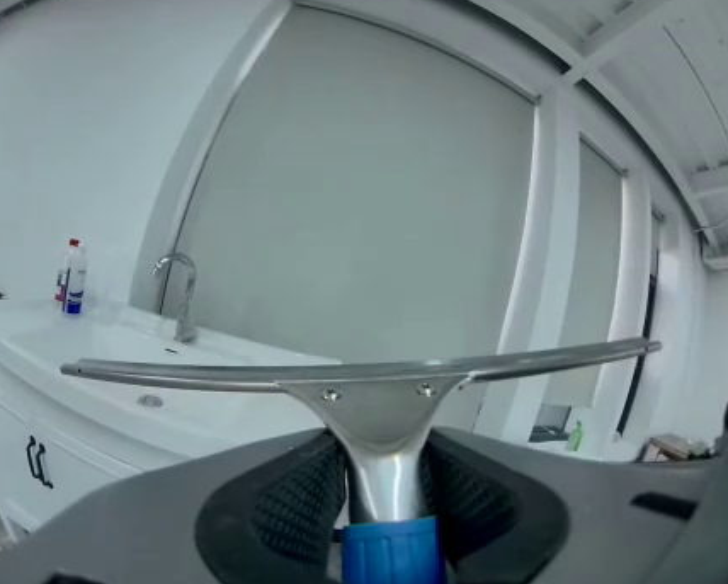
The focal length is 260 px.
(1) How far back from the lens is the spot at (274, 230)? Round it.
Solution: 103 centimetres
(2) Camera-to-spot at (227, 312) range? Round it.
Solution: 100 centimetres
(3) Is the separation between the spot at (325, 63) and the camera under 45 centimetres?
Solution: no
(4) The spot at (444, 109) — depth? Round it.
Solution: 117 centimetres
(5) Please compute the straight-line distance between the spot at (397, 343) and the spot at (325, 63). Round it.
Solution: 143 centimetres
